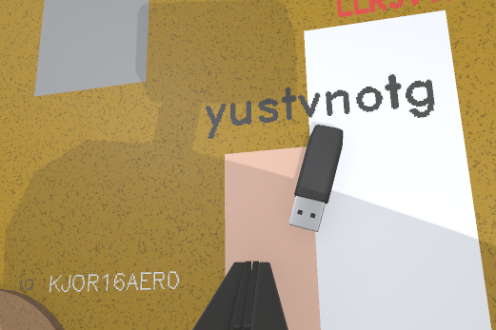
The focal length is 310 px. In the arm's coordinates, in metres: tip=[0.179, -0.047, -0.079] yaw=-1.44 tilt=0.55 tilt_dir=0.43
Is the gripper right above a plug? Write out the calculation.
Plug: at (316, 177)
Spot straight below the gripper: (254, 267)
Error right in the image ≈ 0.027 m
Error up in the image ≈ 0.036 m
Image right, in the arm's axes = (cos(yaw), sin(yaw)) = (cos(-1.44), sin(-1.44)) = (0.130, -0.991)
Image up, in the arm's axes = (-sin(yaw), cos(yaw)) = (0.991, 0.130)
Move = error right × image right + error up × image up = 0.027 × (0.130, -0.991) + 0.036 × (0.991, 0.130) = (0.039, -0.022) m
Target = tip + move = (0.179, -0.047) + (0.039, -0.022) = (0.218, -0.069) m
Length of the move = √(0.039² + (-0.022)²) = 0.045 m
Lined up (within 0.02 m)? 0.045 ≥ 0.02, so no
